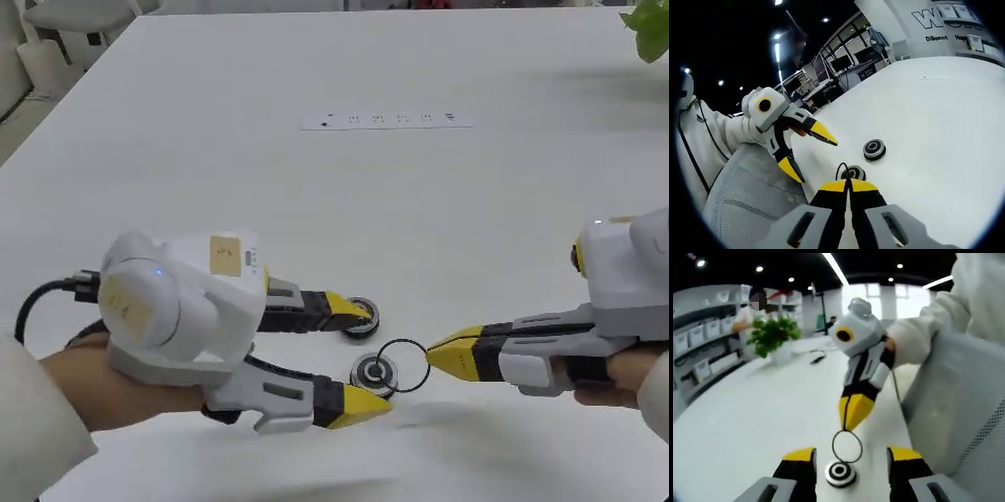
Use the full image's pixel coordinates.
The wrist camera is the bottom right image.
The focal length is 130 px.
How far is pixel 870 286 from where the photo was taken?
4.159 metres

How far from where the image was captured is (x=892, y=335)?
216 mm

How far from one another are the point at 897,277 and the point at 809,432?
5531mm

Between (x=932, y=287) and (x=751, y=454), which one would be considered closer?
(x=751, y=454)

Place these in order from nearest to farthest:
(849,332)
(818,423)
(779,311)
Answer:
(849,332) < (818,423) < (779,311)

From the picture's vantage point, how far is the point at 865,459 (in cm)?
17.6

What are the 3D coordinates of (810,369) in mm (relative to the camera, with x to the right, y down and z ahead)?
(-127, -37, 590)

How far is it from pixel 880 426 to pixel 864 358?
0.133 meters

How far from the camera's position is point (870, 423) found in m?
0.249

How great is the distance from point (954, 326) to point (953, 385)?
0.136m

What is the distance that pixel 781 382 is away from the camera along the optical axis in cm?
50.2

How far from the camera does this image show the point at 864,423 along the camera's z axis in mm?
252

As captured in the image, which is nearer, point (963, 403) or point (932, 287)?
point (963, 403)

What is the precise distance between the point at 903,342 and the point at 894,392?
0.166m

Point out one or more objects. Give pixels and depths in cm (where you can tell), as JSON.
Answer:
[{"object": "white mesh chair", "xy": [984, 420]}, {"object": "ring", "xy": [847, 447]}, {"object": "wheel", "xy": [840, 474], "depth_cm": 14.2}]

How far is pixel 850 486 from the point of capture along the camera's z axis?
13.7 cm

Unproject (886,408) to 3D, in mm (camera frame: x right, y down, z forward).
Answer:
(108, 69, 283)

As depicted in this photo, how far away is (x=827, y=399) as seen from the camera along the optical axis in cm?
35.0
